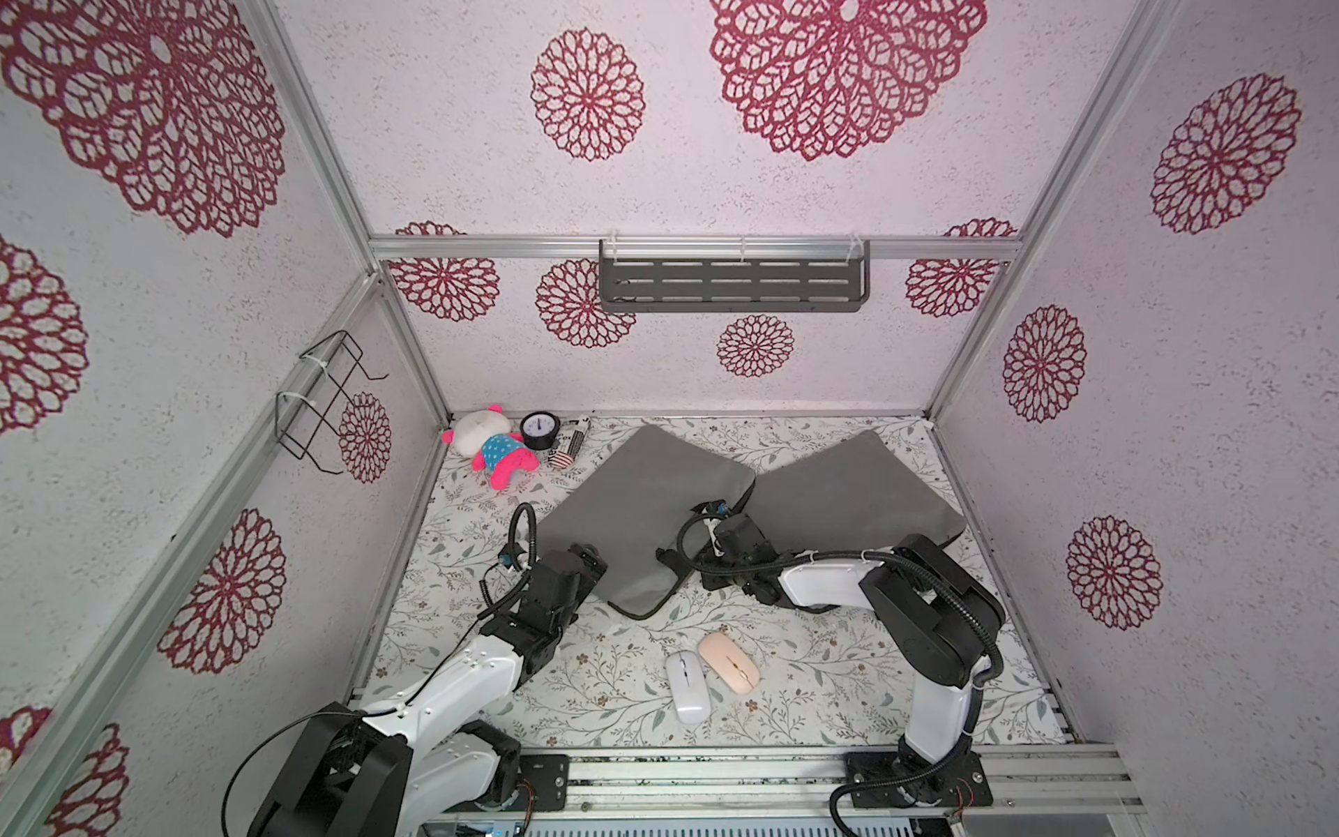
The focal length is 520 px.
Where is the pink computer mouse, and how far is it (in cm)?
(726, 659), 85.0 cm
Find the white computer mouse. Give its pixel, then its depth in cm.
(688, 681), 82.7 cm
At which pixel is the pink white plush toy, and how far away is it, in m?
(486, 436), 1.101 m
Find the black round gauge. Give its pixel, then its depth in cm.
(540, 428), 117.7 cm
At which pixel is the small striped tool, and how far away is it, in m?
(563, 457), 1.114 m
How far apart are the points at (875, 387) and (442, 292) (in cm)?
98.0
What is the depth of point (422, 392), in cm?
118.0
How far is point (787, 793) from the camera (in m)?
0.753
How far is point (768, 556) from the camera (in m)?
0.770
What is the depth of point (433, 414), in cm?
123.6
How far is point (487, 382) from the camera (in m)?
1.209
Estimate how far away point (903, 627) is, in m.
0.520
